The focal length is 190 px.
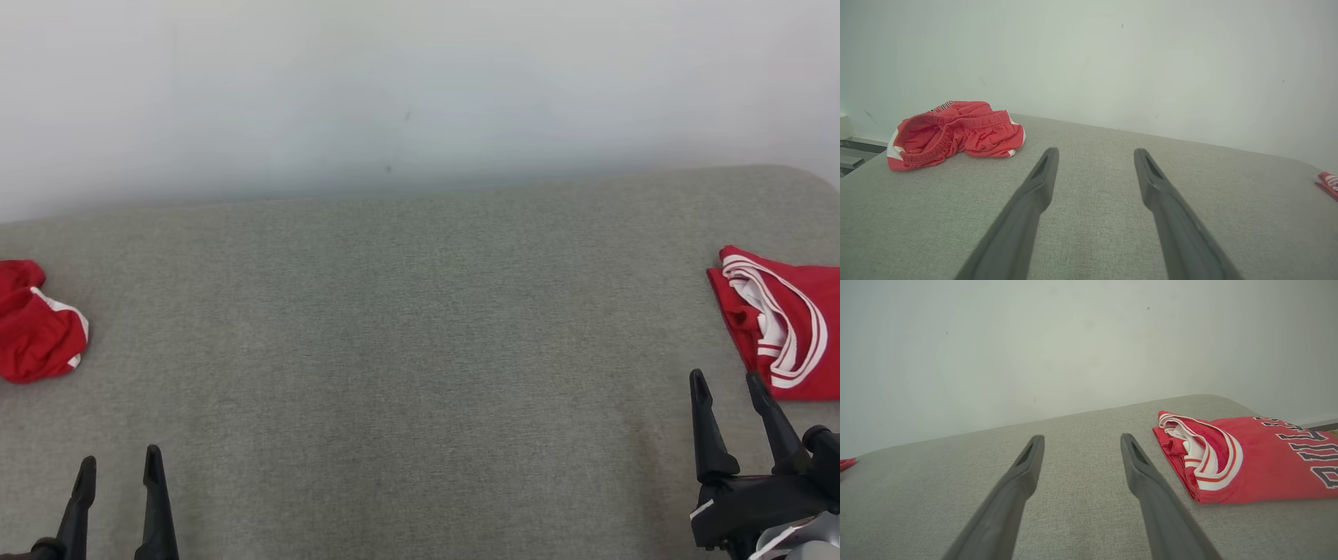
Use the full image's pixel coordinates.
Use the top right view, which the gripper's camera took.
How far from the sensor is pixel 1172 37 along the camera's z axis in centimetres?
54.1

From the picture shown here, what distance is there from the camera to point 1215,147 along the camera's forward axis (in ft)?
1.577

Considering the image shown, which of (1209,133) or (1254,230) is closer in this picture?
(1254,230)

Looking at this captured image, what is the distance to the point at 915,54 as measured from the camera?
1.877 ft

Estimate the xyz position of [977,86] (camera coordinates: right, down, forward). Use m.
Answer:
(-0.369, -0.203, 0.617)

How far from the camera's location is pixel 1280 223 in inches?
10.42

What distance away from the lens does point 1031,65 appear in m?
0.584

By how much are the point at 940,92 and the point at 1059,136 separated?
533 mm

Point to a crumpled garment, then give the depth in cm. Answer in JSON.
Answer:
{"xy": [990, 136], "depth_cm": 29.1}

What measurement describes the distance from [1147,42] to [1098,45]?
0.148 m

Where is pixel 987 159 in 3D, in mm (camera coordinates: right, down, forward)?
(-158, 19, 293)

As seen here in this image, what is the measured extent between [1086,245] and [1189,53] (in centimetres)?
61.3

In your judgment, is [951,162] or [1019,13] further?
[1019,13]

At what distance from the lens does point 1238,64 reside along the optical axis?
1.864ft

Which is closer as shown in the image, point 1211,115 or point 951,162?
point 951,162

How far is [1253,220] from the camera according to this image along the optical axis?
0.860ft

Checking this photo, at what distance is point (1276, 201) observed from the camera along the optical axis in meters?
0.307

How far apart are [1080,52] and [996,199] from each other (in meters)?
0.493
